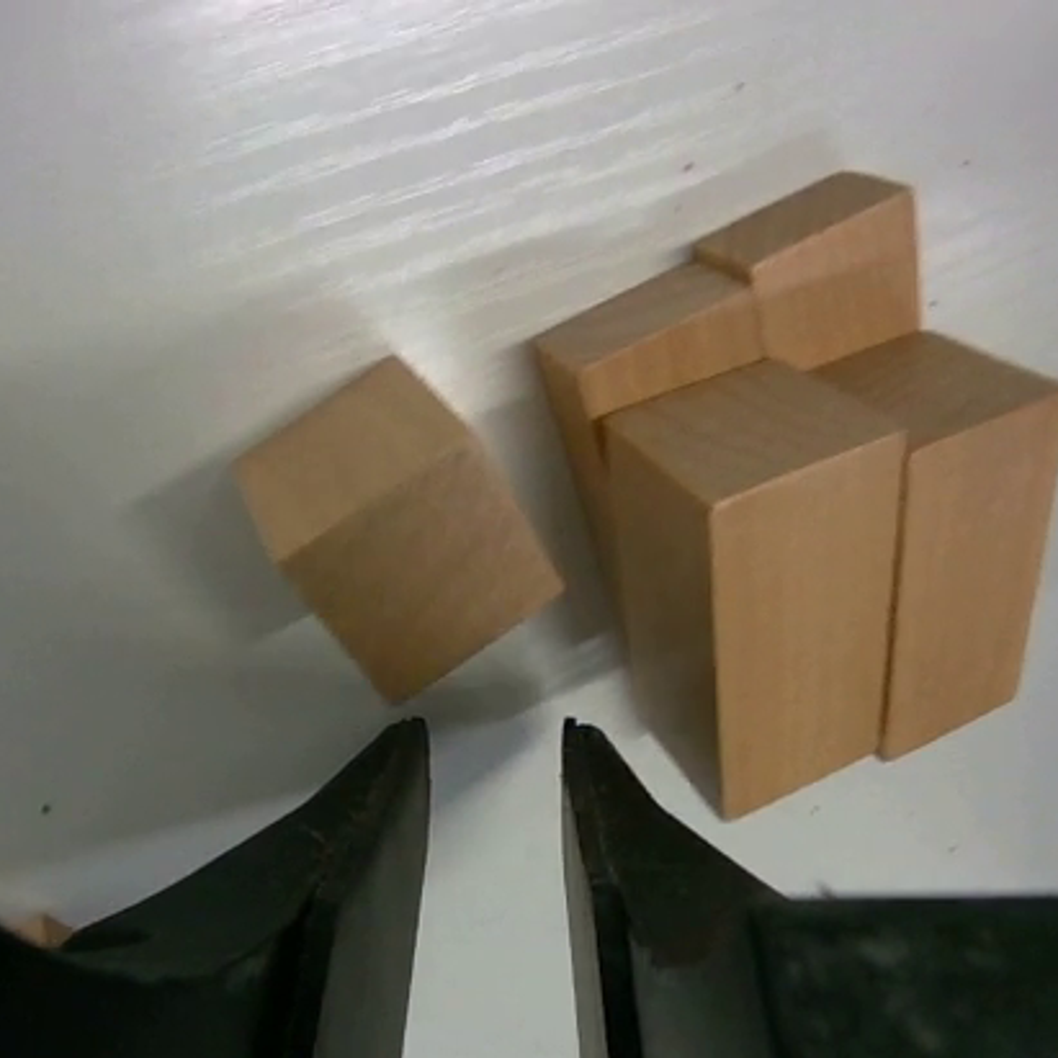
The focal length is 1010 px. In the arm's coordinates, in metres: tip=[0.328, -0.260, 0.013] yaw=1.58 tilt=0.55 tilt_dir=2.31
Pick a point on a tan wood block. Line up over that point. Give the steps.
Tan wood block: at (984, 423)
Going straight down, the gripper lands at: (473, 722)
Error right in the picture ~ 0.048 m
Error up in the picture ~ 0.053 m
Picture right, in the arm's axes = (cos(yaw), sin(yaw)) = (cos(1.58), sin(1.58)) = (-0.009, 1.000)
Picture up, in the arm's axes = (-sin(yaw), cos(yaw)) = (-1.000, -0.009)
Move = error right * picture right + error up * picture up = 0.048 * (-0.009, 1.000) + 0.053 * (-1.000, -0.009) = (-0.053, 0.048) m
Target = tip + move = (0.328, -0.260) + (-0.053, 0.048) = (0.275, -0.212) m
Distance to move = sqrt((-0.053)**2 + 0.048**2) = 0.072 m
Already lined up (within 0.02 m)? 0.072 >= 0.02, so no
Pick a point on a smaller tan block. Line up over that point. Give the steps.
Smaller tan block: at (830, 256)
Going straight down, the gripper lands at: (473, 722)
Error right in the picture ~ 0.043 m
Error up in the picture ~ 0.068 m
Picture right, in the arm's axes = (cos(yaw), sin(yaw)) = (cos(1.58), sin(1.58)) = (-0.009, 1.000)
Picture up, in the arm's axes = (-sin(yaw), cos(yaw)) = (-1.000, -0.009)
Move = error right * picture right + error up * picture up = 0.043 * (-0.009, 1.000) + 0.068 * (-1.000, -0.009) = (-0.068, 0.042) m
Target = tip + move = (0.328, -0.260) + (-0.068, 0.042) = (0.260, -0.218) m
Distance to move = sqrt((-0.068)**2 + 0.042**2) = 0.080 m
Already lined up (within 0.02 m)? 0.080 >= 0.02, so no
